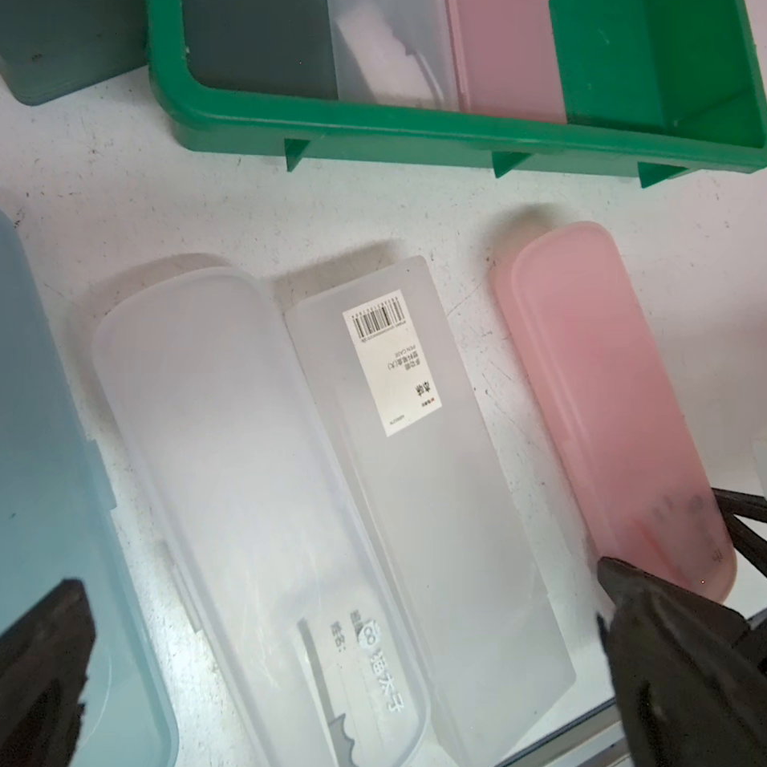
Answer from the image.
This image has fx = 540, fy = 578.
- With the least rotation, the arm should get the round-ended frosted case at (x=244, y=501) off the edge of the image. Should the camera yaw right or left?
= right
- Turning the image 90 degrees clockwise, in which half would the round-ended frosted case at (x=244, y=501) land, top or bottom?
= top
